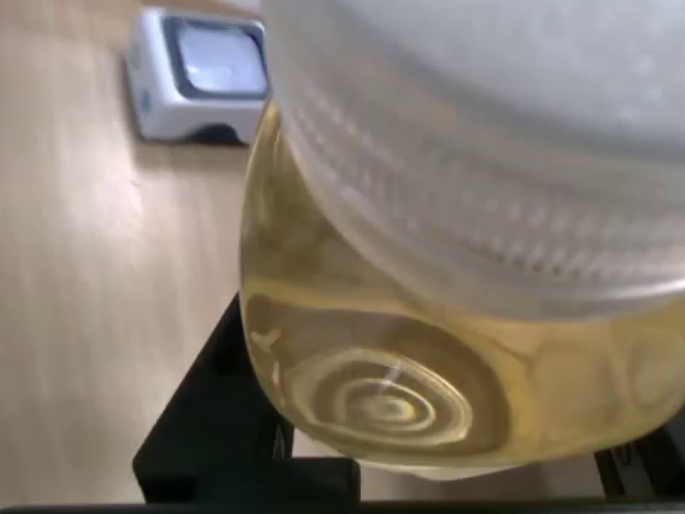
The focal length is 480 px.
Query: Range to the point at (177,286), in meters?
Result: 0.392 meters
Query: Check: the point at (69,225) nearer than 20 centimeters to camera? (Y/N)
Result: N
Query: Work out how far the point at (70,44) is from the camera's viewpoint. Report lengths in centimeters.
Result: 41.5 centimeters
